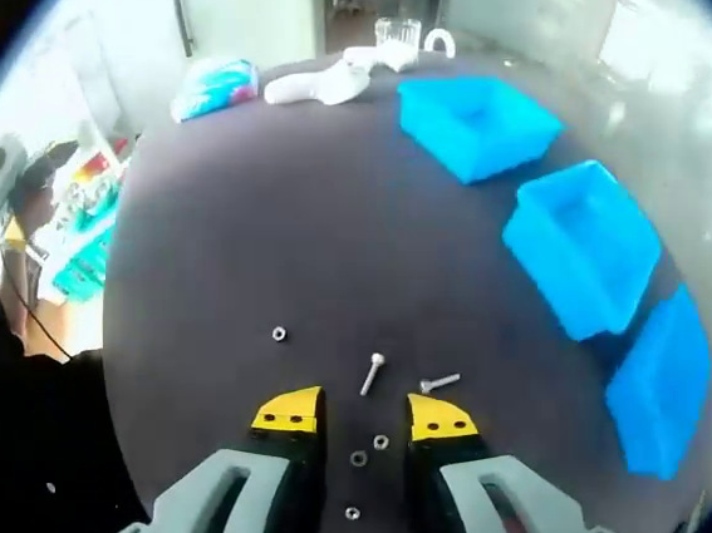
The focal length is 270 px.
Question: depth of the nut @ (381, 442)
Measure in centimetres. Roughly is fine.
Answer: 13

Question: Camera-to-point at (180, 192) range in centimetres? Roughly is fine.
Answer: 23

Question: How far off is the nut @ (381, 442) from the point at (317, 208) in centimetres? Roughly is fine.
Answer: 17

Question: What's the range from the camera to the point at (279, 408) in centimetres? Roughly is fine.
Answer: 8

